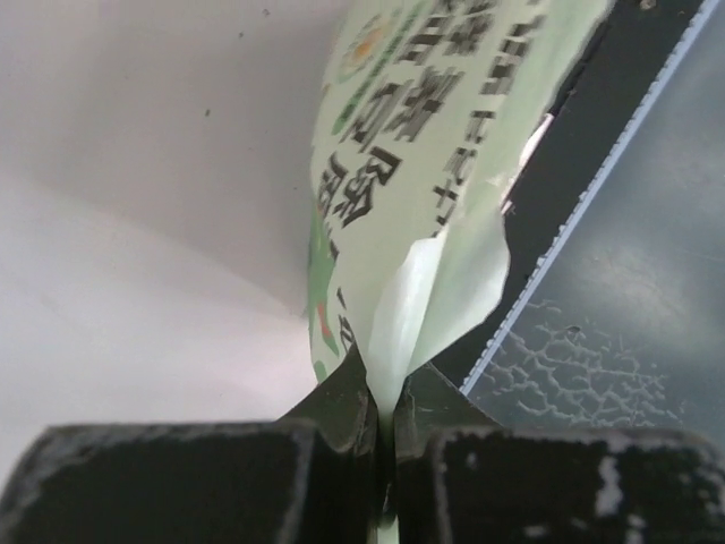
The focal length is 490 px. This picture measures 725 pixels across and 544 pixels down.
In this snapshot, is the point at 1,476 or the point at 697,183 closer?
the point at 697,183

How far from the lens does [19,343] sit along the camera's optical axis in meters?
0.42

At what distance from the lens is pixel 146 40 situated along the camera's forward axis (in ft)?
1.14

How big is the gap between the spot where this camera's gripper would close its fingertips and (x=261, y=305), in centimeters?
28.8

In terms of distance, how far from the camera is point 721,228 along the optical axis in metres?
0.42

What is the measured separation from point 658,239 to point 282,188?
0.34 meters

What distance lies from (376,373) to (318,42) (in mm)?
322

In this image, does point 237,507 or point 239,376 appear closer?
point 237,507

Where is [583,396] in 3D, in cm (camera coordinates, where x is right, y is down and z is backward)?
(22.2, 12.4, -47.2)

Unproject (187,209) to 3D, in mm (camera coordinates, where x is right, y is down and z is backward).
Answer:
(-136, -49, -390)

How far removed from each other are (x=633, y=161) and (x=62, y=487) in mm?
455

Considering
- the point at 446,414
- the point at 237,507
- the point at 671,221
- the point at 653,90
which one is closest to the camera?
the point at 237,507

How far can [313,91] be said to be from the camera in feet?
1.20

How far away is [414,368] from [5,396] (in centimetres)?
46.5

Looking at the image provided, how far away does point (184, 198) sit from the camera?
1.269ft

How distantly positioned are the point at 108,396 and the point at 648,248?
0.50m

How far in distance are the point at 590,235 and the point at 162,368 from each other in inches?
15.48

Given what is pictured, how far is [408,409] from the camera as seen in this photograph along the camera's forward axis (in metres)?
0.08

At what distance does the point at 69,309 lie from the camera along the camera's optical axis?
41.0 cm

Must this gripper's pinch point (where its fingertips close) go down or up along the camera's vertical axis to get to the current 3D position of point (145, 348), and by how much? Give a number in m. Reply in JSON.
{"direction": "down", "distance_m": 0.047}

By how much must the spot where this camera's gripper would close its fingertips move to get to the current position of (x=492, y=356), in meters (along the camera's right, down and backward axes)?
(0.114, 0.061, -0.301)

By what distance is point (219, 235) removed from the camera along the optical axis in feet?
1.31

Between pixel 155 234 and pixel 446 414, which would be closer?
pixel 446 414

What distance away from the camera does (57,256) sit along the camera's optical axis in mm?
395

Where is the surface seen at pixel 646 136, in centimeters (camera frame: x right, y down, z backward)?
(23.8, -11.4, -39.2)

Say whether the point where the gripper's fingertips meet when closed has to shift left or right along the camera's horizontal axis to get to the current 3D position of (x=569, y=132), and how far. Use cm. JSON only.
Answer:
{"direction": "right", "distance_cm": 16.1}

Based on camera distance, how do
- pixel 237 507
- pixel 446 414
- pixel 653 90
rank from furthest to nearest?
pixel 653 90
pixel 446 414
pixel 237 507
